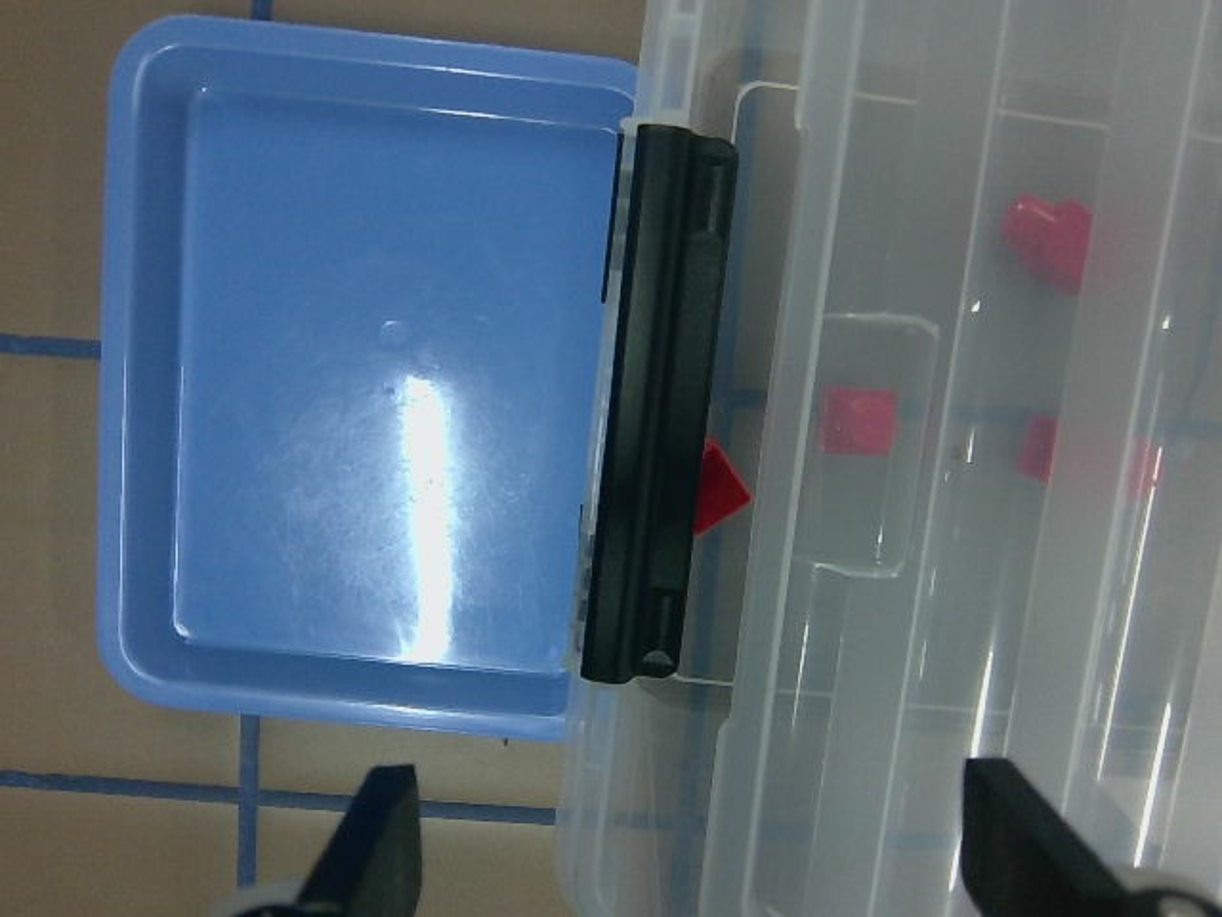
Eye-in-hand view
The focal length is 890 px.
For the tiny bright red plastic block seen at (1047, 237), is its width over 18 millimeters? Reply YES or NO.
YES
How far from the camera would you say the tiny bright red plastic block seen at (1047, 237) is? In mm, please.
434
